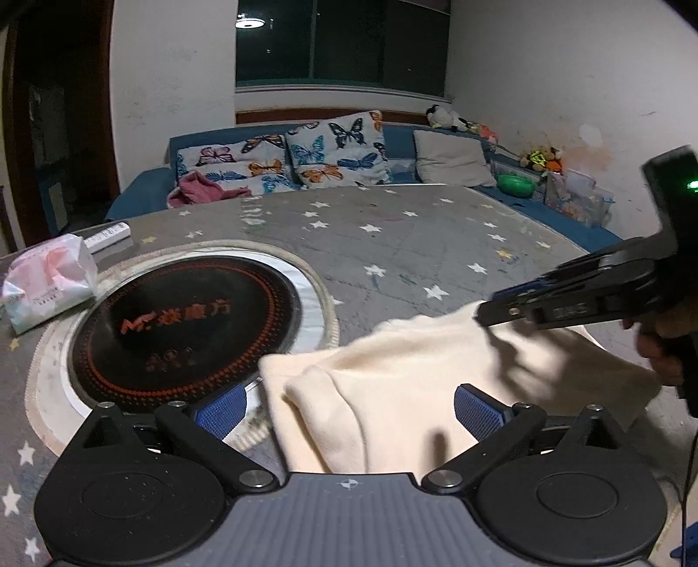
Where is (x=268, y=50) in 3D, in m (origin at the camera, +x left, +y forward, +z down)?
(0.678, 1.956, -2.086)

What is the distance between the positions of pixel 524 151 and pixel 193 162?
2368 millimetres

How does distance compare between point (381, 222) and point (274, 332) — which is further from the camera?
point (381, 222)

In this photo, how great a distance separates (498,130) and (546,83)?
26.32 inches

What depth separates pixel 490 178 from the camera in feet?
6.757

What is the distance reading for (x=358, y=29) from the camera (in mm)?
2076

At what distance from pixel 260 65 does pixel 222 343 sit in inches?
107.59

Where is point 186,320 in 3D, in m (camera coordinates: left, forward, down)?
(0.151, 0.269, 0.013)

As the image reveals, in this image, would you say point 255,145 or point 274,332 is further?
point 255,145

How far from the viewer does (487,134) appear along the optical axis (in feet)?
7.381

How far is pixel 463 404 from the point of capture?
0.418 feet

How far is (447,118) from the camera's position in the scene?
2089 millimetres

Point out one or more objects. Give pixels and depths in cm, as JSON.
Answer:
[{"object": "half-folded cream cloth", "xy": [392, 384], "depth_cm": 19.3}]

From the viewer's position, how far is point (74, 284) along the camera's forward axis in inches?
9.82

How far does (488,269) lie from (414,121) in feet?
7.822

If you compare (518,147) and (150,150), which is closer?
(150,150)

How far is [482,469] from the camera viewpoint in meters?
0.062

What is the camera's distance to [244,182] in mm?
1496
